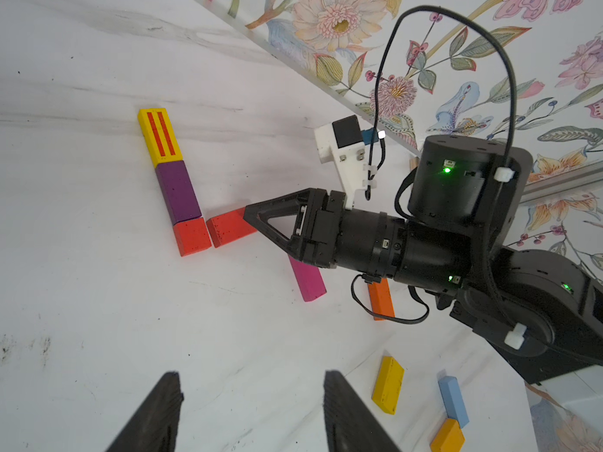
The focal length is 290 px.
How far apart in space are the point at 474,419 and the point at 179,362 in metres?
0.51

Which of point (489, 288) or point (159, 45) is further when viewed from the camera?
point (159, 45)

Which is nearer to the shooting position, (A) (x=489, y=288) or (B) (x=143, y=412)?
(B) (x=143, y=412)

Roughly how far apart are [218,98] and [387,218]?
0.25 meters

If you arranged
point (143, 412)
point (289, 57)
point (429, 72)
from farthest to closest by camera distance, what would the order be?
point (429, 72) → point (289, 57) → point (143, 412)

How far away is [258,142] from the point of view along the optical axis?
38.5 cm

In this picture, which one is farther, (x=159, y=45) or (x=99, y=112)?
(x=159, y=45)

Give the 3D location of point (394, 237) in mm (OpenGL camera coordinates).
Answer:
(76, -9, -265)

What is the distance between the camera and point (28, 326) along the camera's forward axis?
18.9cm

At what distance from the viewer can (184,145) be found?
312 mm

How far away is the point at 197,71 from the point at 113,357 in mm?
314

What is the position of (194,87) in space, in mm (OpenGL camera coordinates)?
(-132, 159, -341)

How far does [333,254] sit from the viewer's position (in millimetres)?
270

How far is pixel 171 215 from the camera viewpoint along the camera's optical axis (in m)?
0.28

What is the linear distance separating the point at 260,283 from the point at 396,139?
480 mm

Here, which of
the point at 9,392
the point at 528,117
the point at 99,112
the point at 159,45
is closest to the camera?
the point at 9,392

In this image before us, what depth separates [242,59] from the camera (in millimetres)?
407

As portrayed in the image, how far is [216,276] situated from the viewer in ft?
0.98

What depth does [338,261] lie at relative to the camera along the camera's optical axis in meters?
0.28

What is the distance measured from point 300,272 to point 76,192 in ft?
0.81

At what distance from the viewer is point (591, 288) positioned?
0.789 ft

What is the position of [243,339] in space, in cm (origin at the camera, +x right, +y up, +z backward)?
(-6.2, -11.1, -30.1)

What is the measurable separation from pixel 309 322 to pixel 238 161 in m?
0.20
